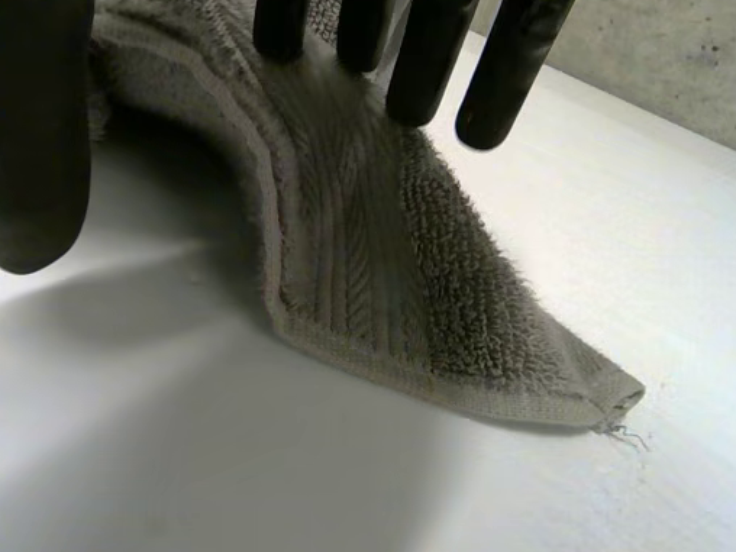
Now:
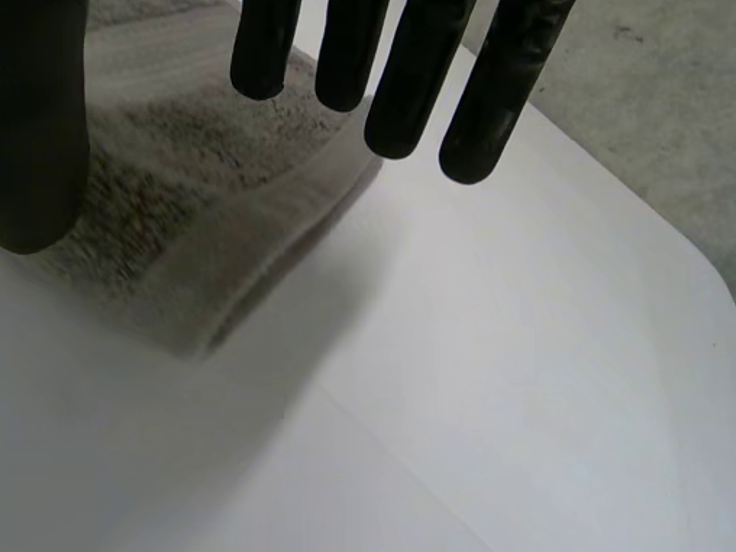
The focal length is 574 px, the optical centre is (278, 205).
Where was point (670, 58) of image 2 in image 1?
out of view
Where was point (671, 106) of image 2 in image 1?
out of view
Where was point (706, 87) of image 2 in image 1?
out of view
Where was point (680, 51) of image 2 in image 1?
out of view
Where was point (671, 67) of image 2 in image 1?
out of view
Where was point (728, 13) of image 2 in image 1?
out of view
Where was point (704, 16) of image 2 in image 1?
out of view
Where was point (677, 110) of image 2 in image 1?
out of view
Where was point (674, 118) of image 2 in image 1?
out of view
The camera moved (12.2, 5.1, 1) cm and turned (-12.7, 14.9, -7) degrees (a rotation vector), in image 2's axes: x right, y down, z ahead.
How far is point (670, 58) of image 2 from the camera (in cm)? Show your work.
Same point in image 1: out of view, so can't triangulate
Depth ≈ 54.7 cm
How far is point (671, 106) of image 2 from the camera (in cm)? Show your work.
Same point in image 1: out of view, so can't triangulate
Depth ≈ 56.0 cm
